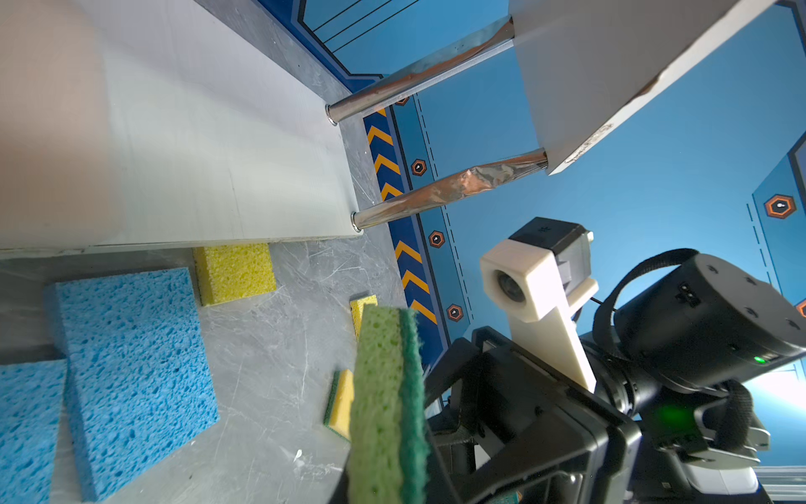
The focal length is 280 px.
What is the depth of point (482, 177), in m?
0.366
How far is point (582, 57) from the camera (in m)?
0.183
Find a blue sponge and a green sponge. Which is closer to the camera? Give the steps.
Blue sponge: at (127, 334), depth ~ 19.0 cm
Green sponge: at (387, 417), depth ~ 7.3 cm
Comparison: 7.3 < 19.0
Answer: green sponge
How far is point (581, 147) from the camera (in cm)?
22.4
